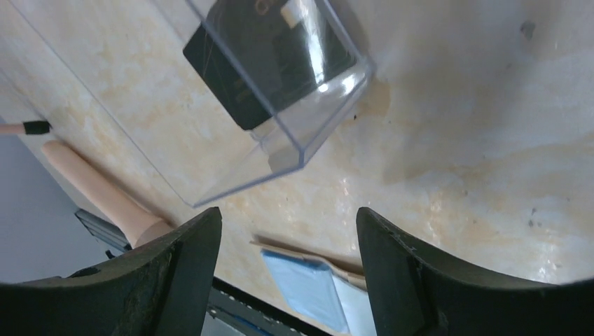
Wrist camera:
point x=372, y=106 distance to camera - 13.9 cm
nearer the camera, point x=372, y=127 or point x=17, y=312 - point x=17, y=312
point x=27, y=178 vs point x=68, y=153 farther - point x=27, y=178
